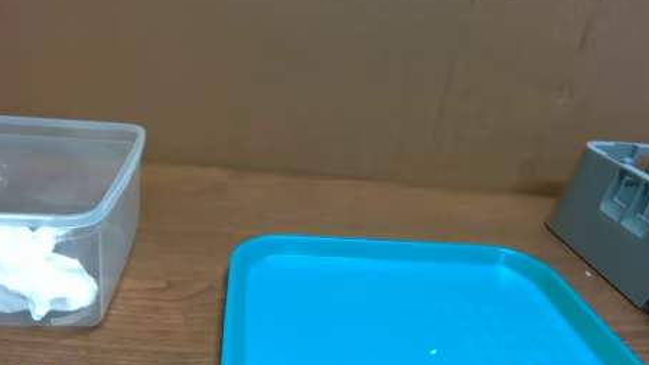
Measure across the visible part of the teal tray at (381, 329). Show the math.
True size ≈ 30.2 cm
Opposite edges: (222, 362), (639, 362)
Apparent size = 639 − 222 = 417 px
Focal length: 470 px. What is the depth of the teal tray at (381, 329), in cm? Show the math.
Distance from the camera = focal length × true size ÷ apparent size = 470 × 30.2 ÷ 417 = 34.0 cm
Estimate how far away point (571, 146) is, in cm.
60.2
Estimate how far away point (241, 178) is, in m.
0.60
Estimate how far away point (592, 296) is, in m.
0.43
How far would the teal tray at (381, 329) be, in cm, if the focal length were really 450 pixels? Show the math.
Distance from the camera = focal length × true size ÷ apparent size = 450 × 30.2 ÷ 417 = 32.6 cm
